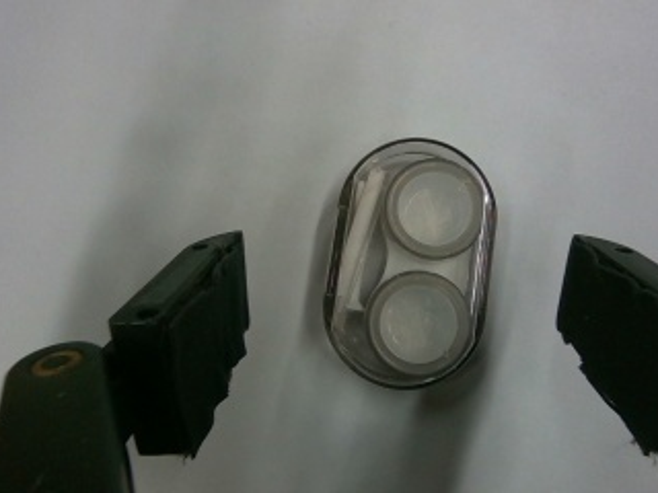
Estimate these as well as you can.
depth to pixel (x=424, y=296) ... 4 inches
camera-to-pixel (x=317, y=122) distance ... 5 inches
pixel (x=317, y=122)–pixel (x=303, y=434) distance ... 4 inches
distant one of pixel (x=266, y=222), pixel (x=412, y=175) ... Pixel (x=266, y=222)
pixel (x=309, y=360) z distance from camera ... 5 inches
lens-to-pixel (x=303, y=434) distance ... 5 inches
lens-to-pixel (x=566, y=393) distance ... 5 inches
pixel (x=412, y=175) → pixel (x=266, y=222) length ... 2 inches
